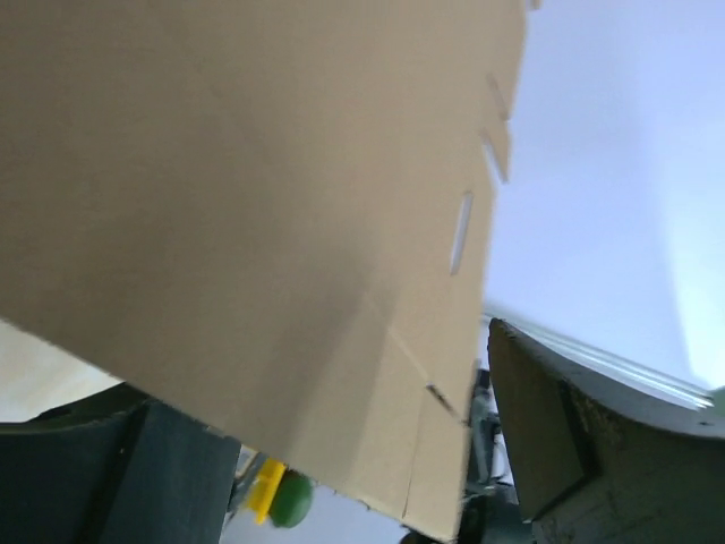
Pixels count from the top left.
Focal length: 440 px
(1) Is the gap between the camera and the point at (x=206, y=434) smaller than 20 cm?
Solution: yes
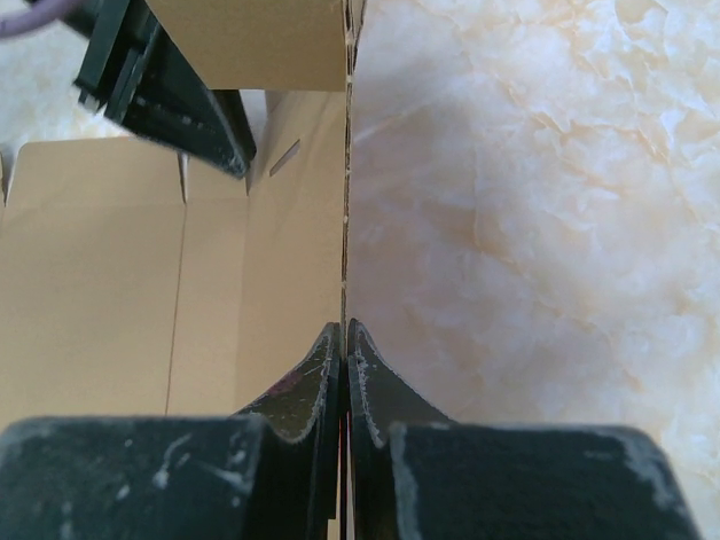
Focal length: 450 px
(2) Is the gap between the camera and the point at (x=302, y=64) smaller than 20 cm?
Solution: yes
